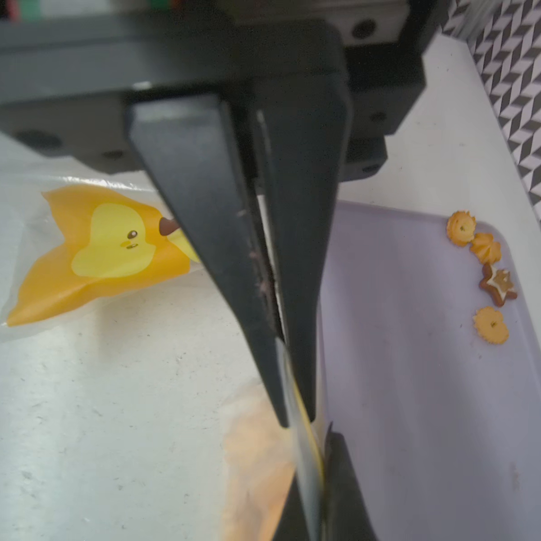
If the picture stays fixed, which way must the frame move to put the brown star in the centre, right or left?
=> right
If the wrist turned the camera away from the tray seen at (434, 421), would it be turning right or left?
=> left
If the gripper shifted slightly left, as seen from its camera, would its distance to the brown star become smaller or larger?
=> larger
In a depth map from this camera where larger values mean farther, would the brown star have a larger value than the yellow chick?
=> yes
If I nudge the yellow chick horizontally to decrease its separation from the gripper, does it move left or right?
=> right
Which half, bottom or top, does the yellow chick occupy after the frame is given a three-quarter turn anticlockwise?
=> top
